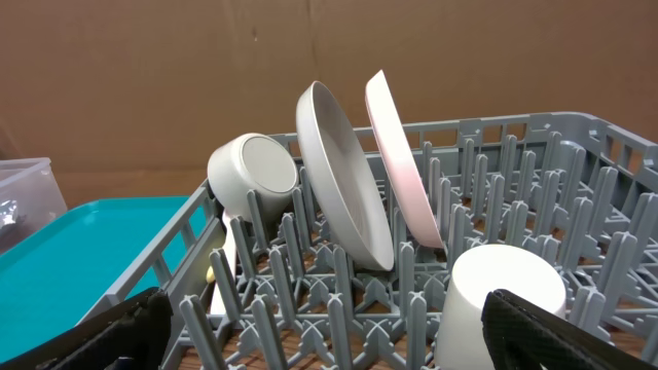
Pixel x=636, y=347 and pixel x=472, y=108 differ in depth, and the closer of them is pixel x=636, y=347.
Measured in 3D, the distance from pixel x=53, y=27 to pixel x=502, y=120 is 82.3 cm.
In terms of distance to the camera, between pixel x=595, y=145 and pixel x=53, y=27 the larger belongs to pixel x=53, y=27.
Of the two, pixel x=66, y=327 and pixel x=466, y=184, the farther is pixel x=466, y=184.
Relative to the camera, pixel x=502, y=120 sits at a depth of 46.2 cm.
